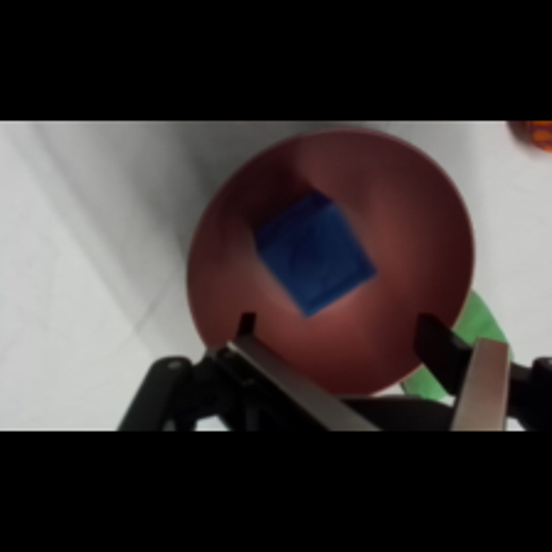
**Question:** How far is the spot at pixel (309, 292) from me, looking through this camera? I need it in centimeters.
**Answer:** 18.7 cm

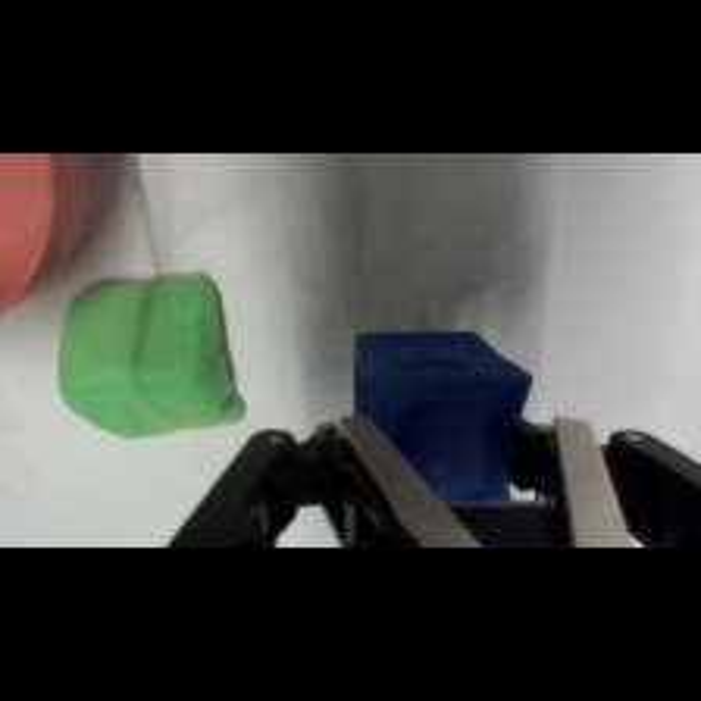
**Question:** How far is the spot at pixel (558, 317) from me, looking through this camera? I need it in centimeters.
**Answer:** 22.8 cm

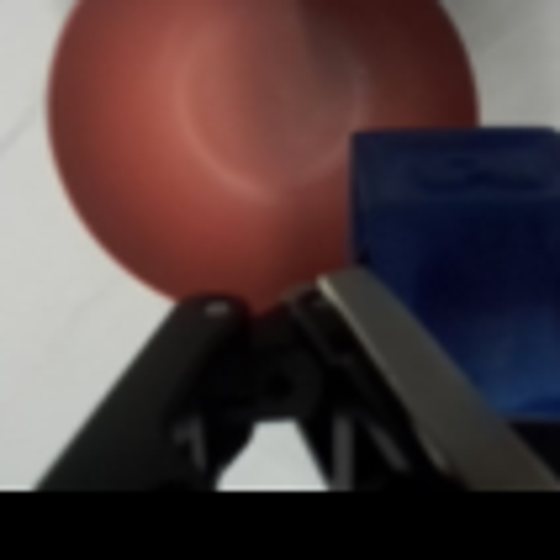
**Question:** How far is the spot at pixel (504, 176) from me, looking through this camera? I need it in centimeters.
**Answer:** 12.9 cm

